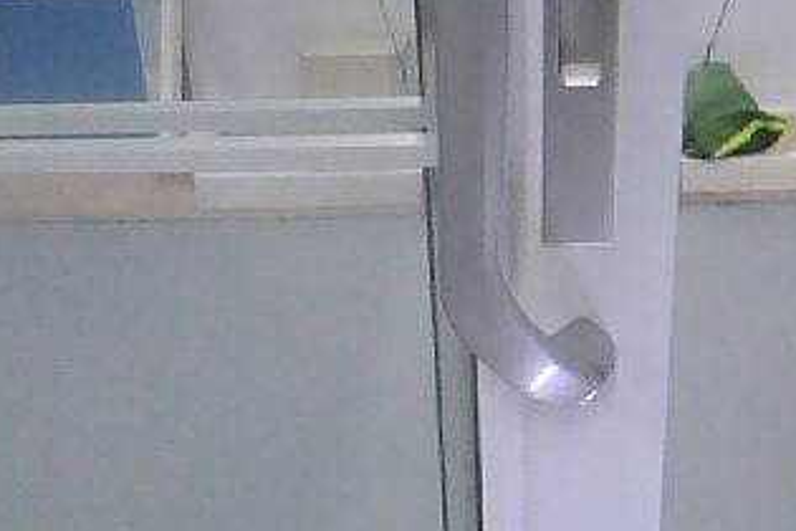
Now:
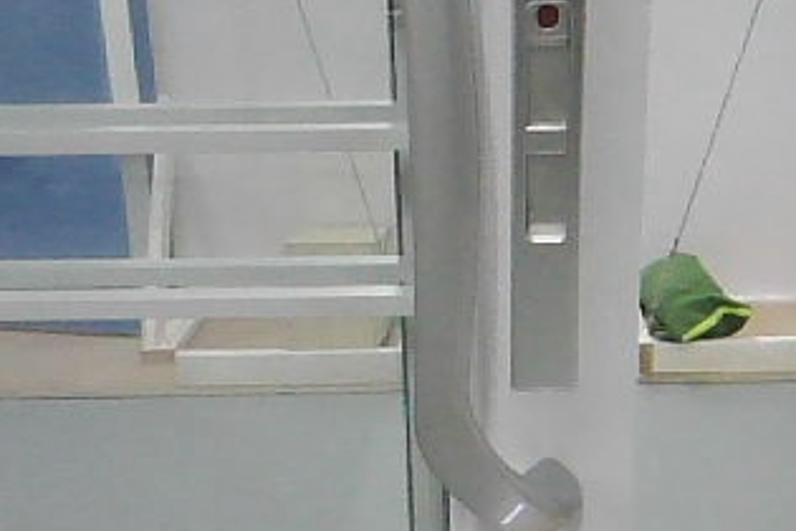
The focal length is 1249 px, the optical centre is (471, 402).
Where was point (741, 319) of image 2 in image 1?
[775, 134]
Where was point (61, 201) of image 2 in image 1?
[70, 35]
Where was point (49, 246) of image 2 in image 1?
[60, 85]
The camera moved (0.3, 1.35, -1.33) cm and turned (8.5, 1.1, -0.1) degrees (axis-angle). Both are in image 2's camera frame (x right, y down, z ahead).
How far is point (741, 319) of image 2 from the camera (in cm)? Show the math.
Match in image 1: (775, 134)
Lens distortion: small
Corrected for the turn = (775, 134) rotated by (-8.5, -1.1, 0.1) degrees = (744, 324)
Shift in y = 324 - 319 = 5 px, too small to triangulate
Depth by eye ≈ 276.9 cm
